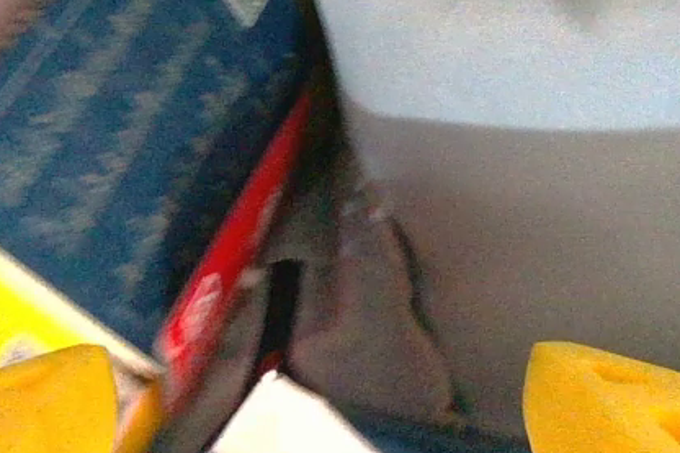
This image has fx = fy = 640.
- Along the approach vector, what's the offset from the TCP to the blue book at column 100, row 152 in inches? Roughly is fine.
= 5
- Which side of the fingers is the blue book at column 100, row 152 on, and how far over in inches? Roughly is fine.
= left: 3
